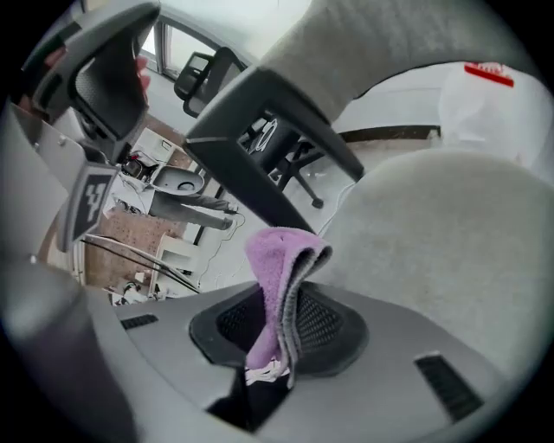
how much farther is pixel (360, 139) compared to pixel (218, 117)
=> 62.9 centimetres, approximately.
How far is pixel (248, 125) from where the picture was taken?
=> The camera is 10.1 centimetres from pixel (248, 125).
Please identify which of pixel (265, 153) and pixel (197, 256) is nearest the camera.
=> It's pixel (265, 153).
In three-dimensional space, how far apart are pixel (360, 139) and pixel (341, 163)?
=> I'd say 82.4 centimetres.
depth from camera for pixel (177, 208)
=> Estimated at 110.8 centimetres.
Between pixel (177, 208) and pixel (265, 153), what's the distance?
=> Around 114.1 centimetres, point to point.
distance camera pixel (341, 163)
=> It's roughly 19.0 centimetres from the lens.
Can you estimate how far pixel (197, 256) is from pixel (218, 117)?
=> Straight line: 292.9 centimetres.
